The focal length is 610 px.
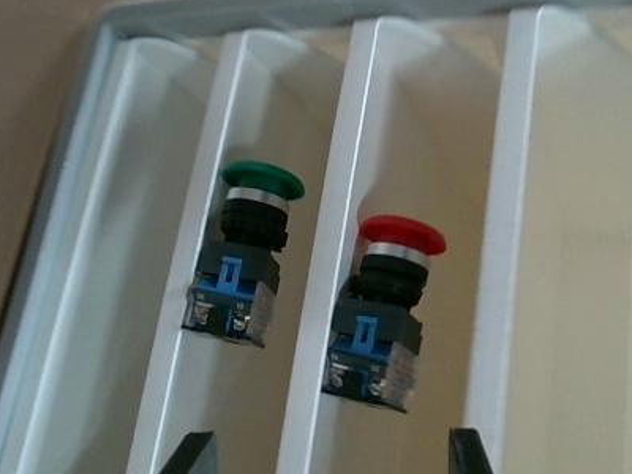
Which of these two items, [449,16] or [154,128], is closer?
[449,16]

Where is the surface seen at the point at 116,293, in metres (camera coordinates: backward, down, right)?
(-0.325, 0.029, -0.102)

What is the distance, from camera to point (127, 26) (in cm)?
31.4

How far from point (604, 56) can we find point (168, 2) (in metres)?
0.204

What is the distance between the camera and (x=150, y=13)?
0.305 m

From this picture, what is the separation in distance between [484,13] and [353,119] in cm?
6.9

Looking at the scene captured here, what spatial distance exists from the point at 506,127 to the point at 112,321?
0.219 m

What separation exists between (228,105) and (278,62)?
1.55 inches

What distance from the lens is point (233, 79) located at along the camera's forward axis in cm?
28.4

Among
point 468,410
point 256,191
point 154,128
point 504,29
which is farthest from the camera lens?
point 154,128

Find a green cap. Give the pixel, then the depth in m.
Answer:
(266, 179), 0.271 m

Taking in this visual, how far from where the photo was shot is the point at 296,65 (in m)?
0.305

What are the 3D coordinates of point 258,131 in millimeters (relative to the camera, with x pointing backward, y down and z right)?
(-303, -51, -28)

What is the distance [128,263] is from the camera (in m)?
0.331

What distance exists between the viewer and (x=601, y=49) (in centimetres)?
24.0

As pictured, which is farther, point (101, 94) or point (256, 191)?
point (101, 94)

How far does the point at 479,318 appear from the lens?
0.207m

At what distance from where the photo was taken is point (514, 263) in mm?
207
